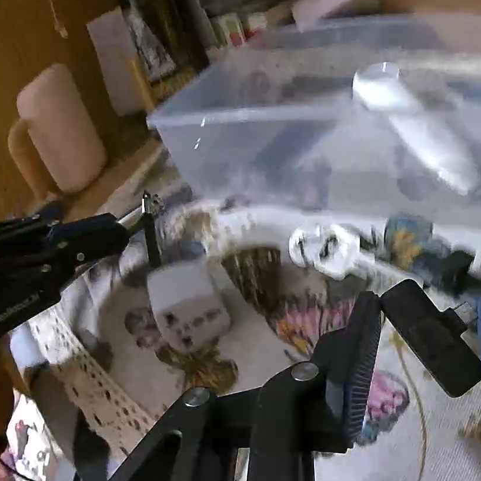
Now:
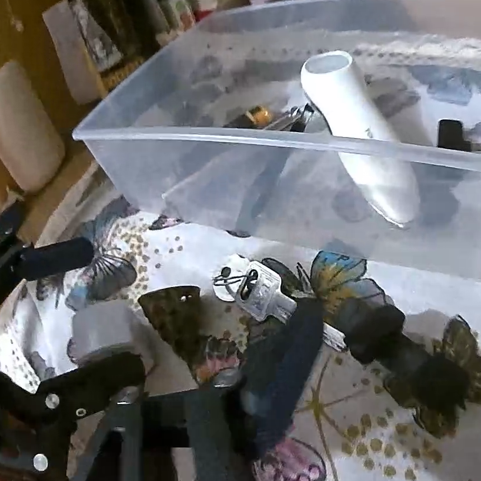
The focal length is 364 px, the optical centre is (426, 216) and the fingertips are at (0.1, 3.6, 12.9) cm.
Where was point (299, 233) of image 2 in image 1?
[367, 209]
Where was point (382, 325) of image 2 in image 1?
[456, 263]
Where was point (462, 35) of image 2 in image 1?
out of view
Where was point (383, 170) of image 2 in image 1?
[443, 144]
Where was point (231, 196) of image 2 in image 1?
[299, 180]
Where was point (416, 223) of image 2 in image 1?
[472, 191]
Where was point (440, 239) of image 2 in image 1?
out of view
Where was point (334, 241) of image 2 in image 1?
[401, 213]
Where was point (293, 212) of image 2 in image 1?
[360, 192]
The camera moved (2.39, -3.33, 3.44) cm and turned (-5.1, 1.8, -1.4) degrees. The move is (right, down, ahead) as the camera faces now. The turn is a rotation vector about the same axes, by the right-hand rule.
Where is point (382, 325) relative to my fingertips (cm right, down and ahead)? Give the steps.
Match in image 1: (456, 263)
Lens distortion: small
Without the rotation = (456, 263) rotated by (5.1, -1.8, 1.4) degrees = (444, 231)
Shift in y = 231 - 325 = -94 px
Pixels from centre = 231 - 216 = 15 px
Depth = (focal length * move down - pixels from centre * move ahead) / shift = (364 * (-3.33) - 15 * 3.44) / (-94) = (-1212.12 - 51.6) / (-94) = -1263.72 / (-94) = 13.4 cm
Right of the camera ~ -1.7 cm
Down from the camera ~ 4.2 cm
Offset = (right, down, depth) - fingertips = (-1.7, 4.2, 13.4) - (0.1, 3.6, 12.9) = (-1.8, 0.6, 0.5) cm
Between the fingers? yes
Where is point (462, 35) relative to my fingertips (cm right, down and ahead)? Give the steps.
Match in image 1: out of view, so can't triangulate
Depth ~ 23.0 cm
Right of the camera ~ 2.5 cm
Down from the camera ~ -12.6 cm
Offset = (right, down, depth) - fingertips = (2.5, -12.6, 23.0) - (0.1, 3.6, 12.9) = (2.4, -16.2, 10.1) cm
Between the fingers? no
